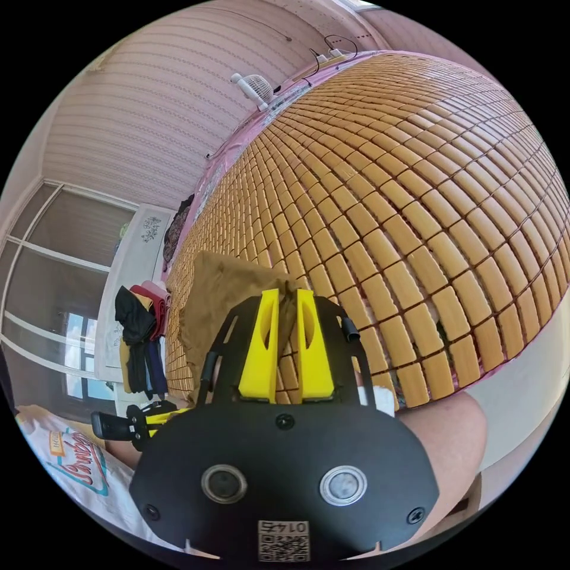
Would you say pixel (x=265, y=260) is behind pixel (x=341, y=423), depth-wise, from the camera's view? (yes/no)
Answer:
yes
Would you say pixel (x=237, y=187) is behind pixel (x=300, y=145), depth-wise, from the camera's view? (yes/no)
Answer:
yes
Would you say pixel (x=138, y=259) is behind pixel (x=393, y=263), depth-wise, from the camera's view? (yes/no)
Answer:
yes
